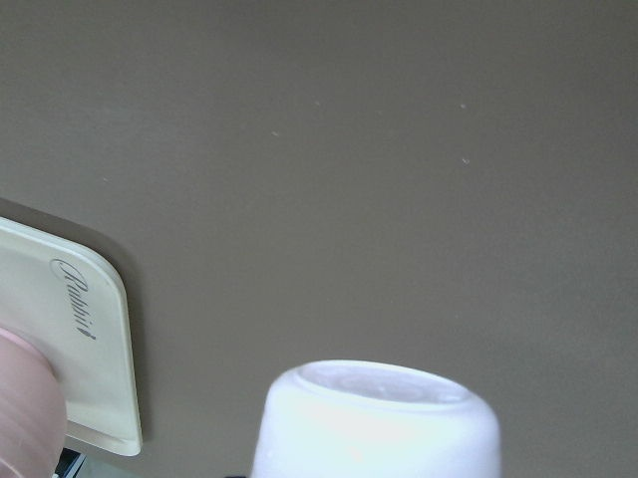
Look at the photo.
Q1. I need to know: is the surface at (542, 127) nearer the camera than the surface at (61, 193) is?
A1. yes

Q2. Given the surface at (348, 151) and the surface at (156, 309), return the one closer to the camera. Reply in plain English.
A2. Looks like the surface at (348, 151).

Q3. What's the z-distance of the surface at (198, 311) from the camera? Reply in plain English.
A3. Estimated at 32.1 centimeters.

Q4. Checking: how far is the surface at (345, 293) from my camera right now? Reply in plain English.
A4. 27.5 centimeters, roughly.

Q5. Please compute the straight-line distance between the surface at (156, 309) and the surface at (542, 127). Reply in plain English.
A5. About 27.1 centimeters apart.

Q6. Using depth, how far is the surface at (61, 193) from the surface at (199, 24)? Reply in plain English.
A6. ~15.0 centimeters

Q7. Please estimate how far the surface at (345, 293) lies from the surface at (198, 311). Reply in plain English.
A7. Best guess: 11.1 centimeters.

